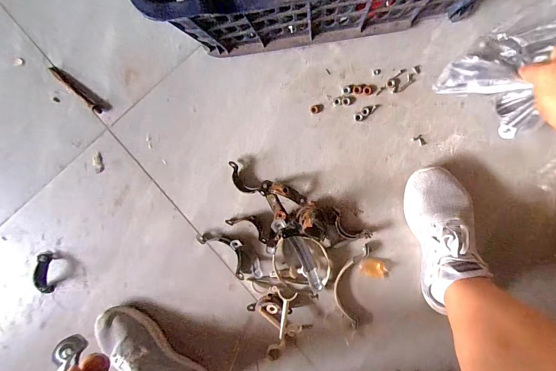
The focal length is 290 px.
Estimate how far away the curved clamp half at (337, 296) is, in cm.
51.7
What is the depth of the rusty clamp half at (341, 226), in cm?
49.7
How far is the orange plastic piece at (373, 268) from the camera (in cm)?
51.5
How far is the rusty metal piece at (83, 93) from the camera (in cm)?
51.2
